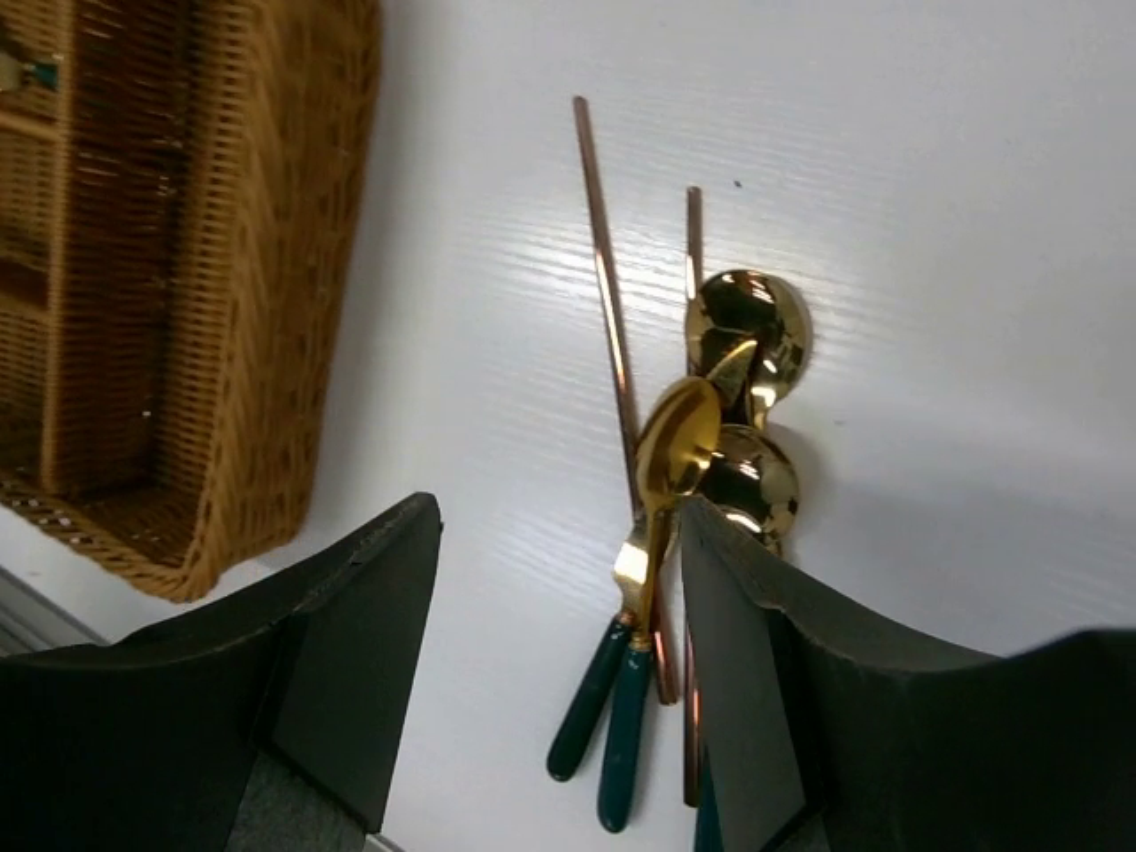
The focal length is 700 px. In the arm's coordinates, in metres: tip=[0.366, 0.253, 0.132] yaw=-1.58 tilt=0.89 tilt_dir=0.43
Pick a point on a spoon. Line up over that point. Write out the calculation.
Spoon: pixel (680, 433)
Going straight down, the gripper lands at: (700, 457)
Offset right in the picture ~ -0.007 m
Offset up in the picture ~ 0.008 m
Picture right, in the arm's axes = (cos(yaw), sin(yaw)) = (cos(-1.58), sin(-1.58)) = (-0.009, -1.000)
Picture up, in the arm's axes = (-sin(yaw), cos(yaw)) = (1.000, -0.009)
Move = offset right * picture right + offset up * picture up = -0.007 * (-0.009, -1.000) + 0.008 * (1.000, -0.009) = (0.008, 0.007) m
Goal = tip + move = (0.366, 0.253) + (0.008, 0.007) = (0.374, 0.260) m
Length of the move = sqrt(0.008**2 + 0.007**2) = 0.011 m
Lined up already (within 0.02 m)? 0.011 < 0.02, so yes
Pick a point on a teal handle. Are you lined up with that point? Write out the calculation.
Teal handle: pixel (565, 755)
Going straight down, the gripper lands at: (700, 457)
Offset right in the picture ~ -0.058 m
Offset up in the picture ~ -0.128 m
Picture right, in the arm's axes = (cos(yaw), sin(yaw)) = (cos(-1.58), sin(-1.58)) = (-0.009, -1.000)
Picture up, in the arm's axes = (-sin(yaw), cos(yaw)) = (1.000, -0.009)
Move = offset right * picture right + offset up * picture up = -0.058 * (-0.009, -1.000) + (-0.128) * (1.000, -0.009) = (-0.127, 0.059) m
Goal = tip + move = (0.366, 0.253) + (-0.127, 0.059) = (0.239, 0.312) m
Length of the move = sqrt((-0.127)**2 + 0.059**2) = 0.140 m
Lined up (within 0.02 m)? 0.140 >= 0.02, so no
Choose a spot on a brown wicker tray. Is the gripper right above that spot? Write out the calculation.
Brown wicker tray: pixel (180, 190)
Going straight down, the gripper lands at: (700, 457)
Offset right in the picture ~ -0.276 m
Offset up in the picture ~ 0.117 m
Picture right, in the arm's axes = (cos(yaw), sin(yaw)) = (cos(-1.58), sin(-1.58)) = (-0.009, -1.000)
Picture up, in the arm's axes = (-sin(yaw), cos(yaw)) = (1.000, -0.009)
Move = offset right * picture right + offset up * picture up = -0.276 * (-0.009, -1.000) + 0.117 * (1.000, -0.009) = (0.119, 0.275) m
Goal = tip + move = (0.366, 0.253) + (0.119, 0.275) = (0.485, 0.528) m
Length of the move = sqrt(0.119**2 + 0.275**2) = 0.300 m
Lined up (within 0.02 m)? 0.300 >= 0.02, so no
